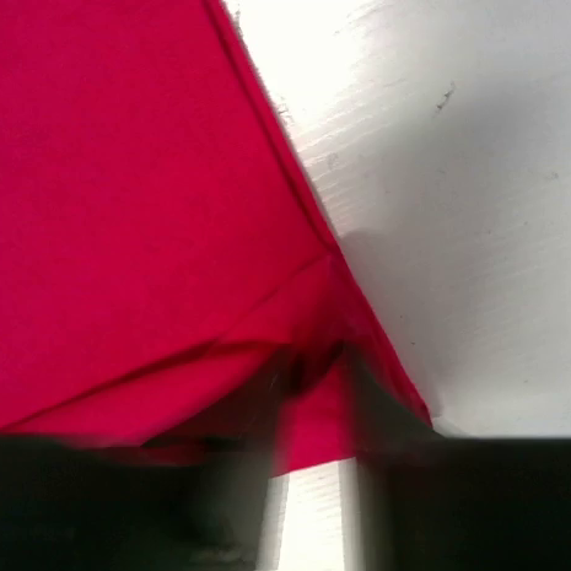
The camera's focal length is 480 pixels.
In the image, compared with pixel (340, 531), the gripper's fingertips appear higher.
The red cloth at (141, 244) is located 7.4 cm from the end effector's fingertips.
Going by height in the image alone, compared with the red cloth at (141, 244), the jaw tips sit lower.
